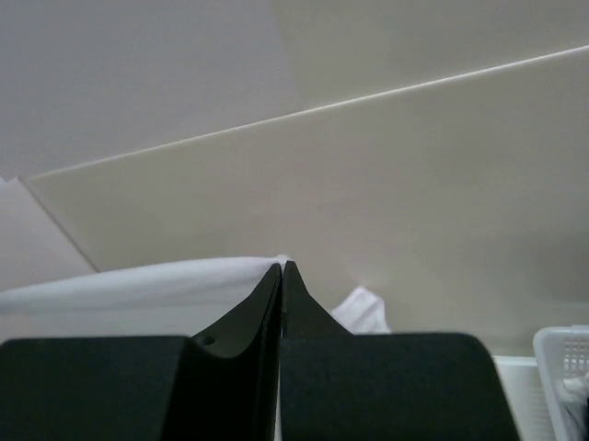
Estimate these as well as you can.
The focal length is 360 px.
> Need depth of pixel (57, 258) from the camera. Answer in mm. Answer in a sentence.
From the lens, pixel (57, 258) is about 858 mm away.
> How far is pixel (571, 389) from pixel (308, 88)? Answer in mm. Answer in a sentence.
In the real scene, pixel (571, 389) and pixel (308, 88) are separated by 611 mm, point to point.
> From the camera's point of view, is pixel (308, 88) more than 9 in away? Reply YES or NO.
YES
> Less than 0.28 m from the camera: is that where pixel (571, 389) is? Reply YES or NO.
NO
